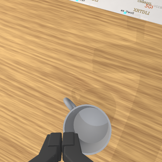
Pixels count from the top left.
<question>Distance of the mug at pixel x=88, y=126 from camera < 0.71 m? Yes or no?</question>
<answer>yes</answer>
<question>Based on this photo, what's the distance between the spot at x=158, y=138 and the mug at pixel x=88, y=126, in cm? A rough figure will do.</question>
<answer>16 cm</answer>
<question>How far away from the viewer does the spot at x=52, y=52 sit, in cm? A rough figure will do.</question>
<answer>44 cm</answer>
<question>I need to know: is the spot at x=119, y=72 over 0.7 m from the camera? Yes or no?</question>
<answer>no</answer>
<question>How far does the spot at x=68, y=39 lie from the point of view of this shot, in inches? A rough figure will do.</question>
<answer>17 in</answer>
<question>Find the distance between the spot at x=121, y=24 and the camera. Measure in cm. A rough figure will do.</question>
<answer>43 cm</answer>
